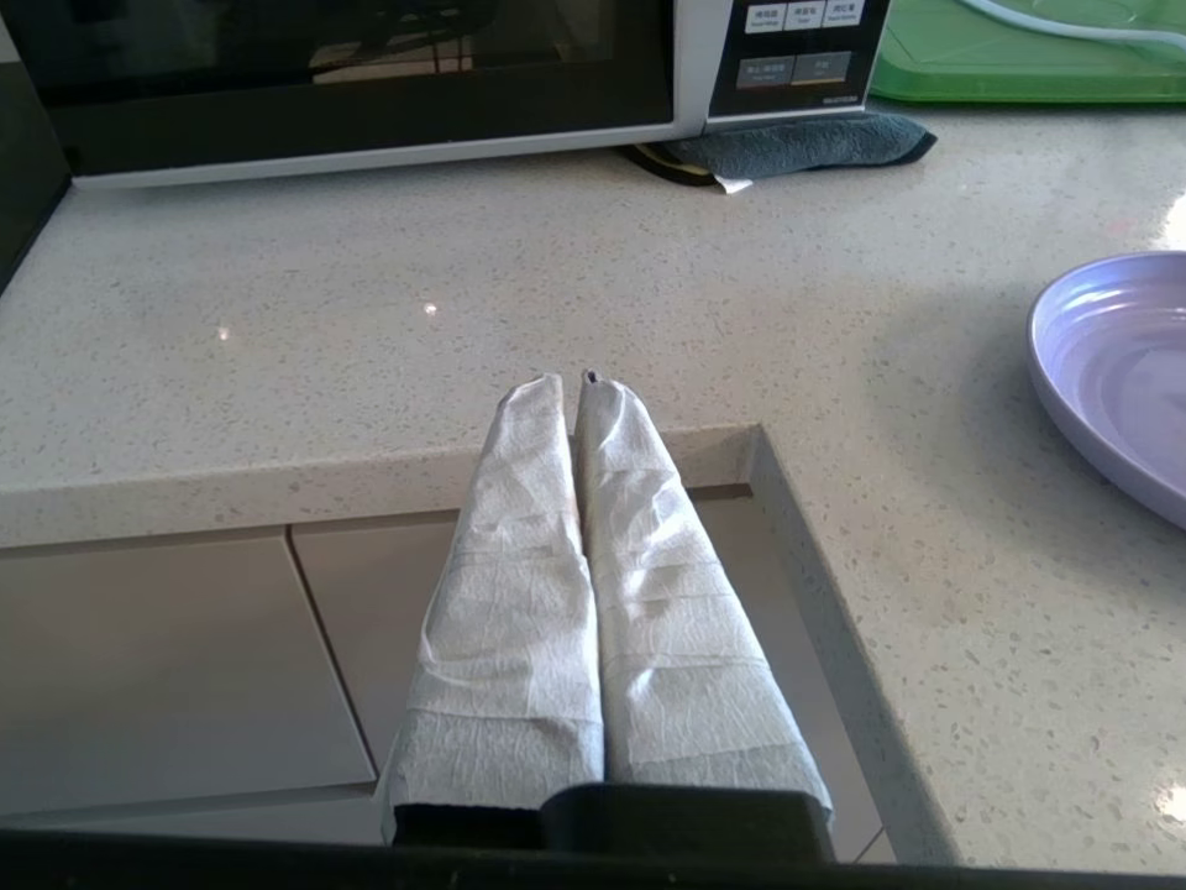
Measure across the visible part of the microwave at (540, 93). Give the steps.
Physical size: about 48.3 cm
Opposite edges: (36, 93), (866, 93)
Apparent size = 866 - 36 = 830 px
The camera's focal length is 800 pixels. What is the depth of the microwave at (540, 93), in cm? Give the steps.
Distance from the camera = focal length * physical size / apparent size = 800 * 48.3 / 830 = 46.6 cm
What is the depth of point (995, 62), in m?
0.560
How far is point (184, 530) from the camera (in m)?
0.385
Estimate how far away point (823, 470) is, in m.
0.328
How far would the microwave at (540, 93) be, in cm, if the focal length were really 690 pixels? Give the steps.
Distance from the camera = focal length * physical size / apparent size = 690 * 48.3 / 830 = 40.2 cm
